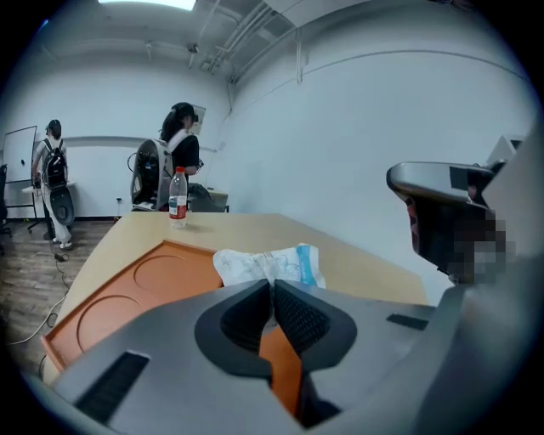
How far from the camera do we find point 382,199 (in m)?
0.554

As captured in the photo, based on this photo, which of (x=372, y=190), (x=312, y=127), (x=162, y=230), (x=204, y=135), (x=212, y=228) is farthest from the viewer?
(x=204, y=135)

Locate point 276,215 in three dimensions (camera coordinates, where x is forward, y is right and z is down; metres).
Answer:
(1.044, 0.038, -0.011)

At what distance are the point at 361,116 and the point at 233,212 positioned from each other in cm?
178.6

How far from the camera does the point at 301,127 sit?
93.1 centimetres

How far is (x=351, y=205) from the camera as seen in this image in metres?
0.686

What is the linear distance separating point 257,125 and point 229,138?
34.33 inches

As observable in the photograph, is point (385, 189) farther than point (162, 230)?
Yes

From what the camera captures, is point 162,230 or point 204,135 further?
point 204,135

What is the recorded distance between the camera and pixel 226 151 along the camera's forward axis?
205.9 cm

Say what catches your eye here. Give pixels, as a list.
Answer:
- wad [269,262]

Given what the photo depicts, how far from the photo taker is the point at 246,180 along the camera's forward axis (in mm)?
1556

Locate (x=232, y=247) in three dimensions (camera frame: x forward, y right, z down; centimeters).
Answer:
(39.6, -12.7, 9.9)

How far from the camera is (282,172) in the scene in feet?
3.619

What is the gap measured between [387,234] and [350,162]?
46.0 centimetres

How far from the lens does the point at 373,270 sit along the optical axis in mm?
399

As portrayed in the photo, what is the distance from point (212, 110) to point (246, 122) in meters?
1.041

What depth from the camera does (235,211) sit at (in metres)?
1.783
